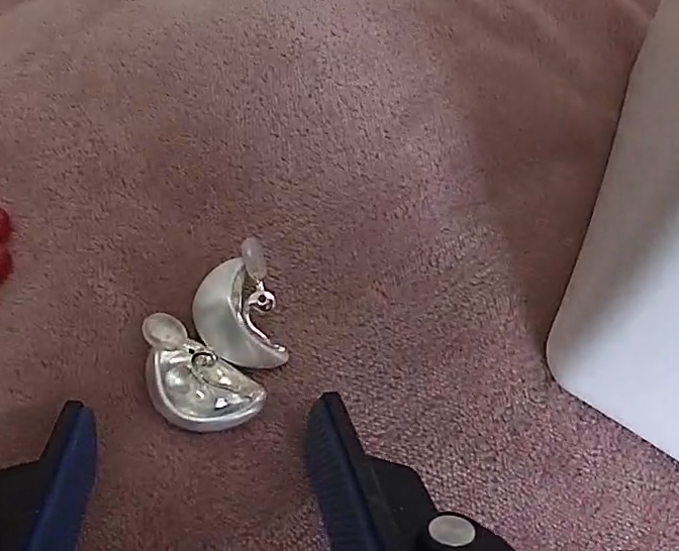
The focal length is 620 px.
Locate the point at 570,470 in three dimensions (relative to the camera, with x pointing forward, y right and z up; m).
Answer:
(0.128, 0.053, -0.043)

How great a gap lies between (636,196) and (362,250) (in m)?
0.065

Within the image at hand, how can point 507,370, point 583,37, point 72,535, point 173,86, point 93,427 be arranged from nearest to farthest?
point 72,535 → point 93,427 → point 507,370 → point 173,86 → point 583,37

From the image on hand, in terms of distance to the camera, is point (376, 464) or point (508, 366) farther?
point (508, 366)

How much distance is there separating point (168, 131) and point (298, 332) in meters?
0.064

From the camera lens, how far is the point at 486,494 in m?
0.123

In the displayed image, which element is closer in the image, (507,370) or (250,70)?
(507,370)

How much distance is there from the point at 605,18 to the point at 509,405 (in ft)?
0.559

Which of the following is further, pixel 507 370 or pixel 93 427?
pixel 507 370

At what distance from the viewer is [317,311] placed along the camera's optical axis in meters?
0.139

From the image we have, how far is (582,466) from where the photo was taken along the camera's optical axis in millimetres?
129

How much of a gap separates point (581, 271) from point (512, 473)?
5.0 centimetres

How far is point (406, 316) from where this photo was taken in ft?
0.464

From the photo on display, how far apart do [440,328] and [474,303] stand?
12mm

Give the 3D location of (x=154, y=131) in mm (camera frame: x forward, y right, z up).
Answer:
(154, -48, 38)

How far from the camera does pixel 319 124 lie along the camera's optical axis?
0.529 ft

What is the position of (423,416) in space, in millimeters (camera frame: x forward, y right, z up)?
(130, 19, -30)

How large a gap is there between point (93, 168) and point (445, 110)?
98 mm

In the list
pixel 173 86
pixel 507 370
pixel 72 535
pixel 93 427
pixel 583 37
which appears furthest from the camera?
pixel 583 37

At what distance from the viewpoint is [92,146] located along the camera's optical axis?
15.0 centimetres

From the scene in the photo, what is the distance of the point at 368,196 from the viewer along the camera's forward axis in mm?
154

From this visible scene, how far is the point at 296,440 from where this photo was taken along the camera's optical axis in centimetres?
12.4

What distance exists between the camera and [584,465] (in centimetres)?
12.9
